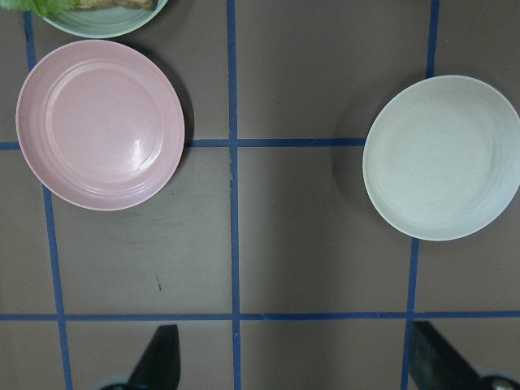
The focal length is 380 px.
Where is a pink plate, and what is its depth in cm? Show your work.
Location: (100, 121)
Edge pixels: (38, 63), (162, 187)
Apparent span = √((162 − 38)² + (187 − 63)²) = 175 px
Real span ≈ 20.2 cm
Depth = focal length × real span / apparent span = 380 × 20.2 / 175 = 43.9 cm
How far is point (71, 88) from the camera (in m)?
0.462
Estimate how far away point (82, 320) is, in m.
0.524
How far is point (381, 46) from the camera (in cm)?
45.6
